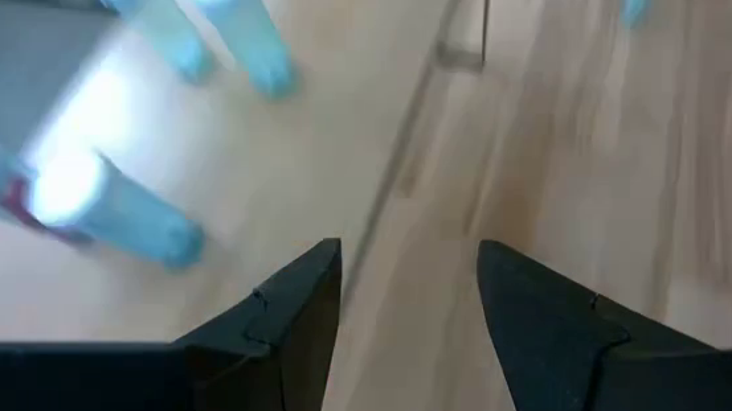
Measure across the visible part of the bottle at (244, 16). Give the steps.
True size: about 2.2 cm
Edges: (219, 33), (262, 5)
Size in pixels = sqrt((262 - 219)^2 + (33 - 5)^2) = 51 px
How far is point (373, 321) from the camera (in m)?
0.298
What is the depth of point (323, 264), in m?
0.087
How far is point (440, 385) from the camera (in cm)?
27.3
